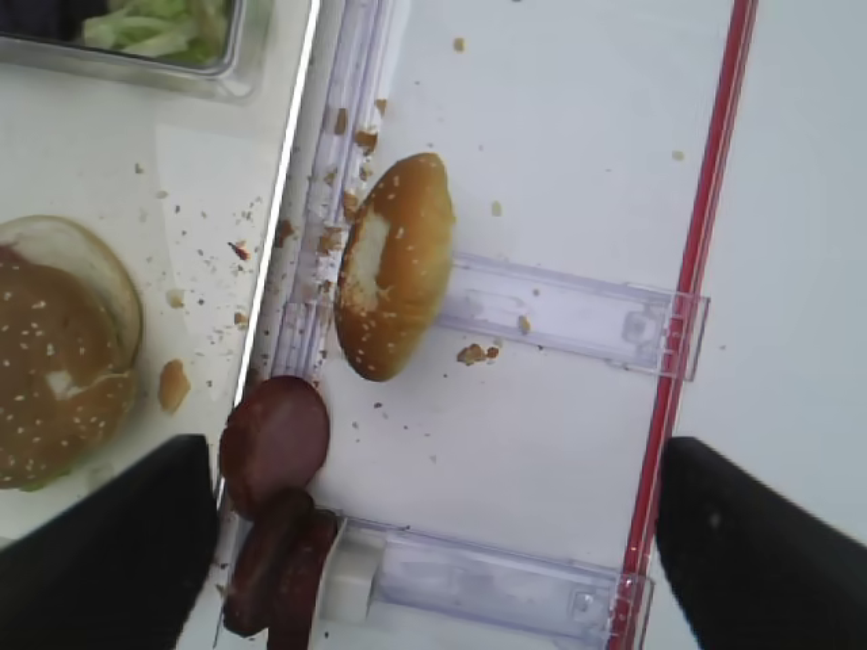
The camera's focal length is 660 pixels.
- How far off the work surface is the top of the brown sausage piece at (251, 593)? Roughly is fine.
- 2 inches
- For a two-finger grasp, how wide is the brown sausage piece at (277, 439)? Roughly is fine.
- 2 inches
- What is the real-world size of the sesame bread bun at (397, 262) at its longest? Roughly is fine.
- 3 inches
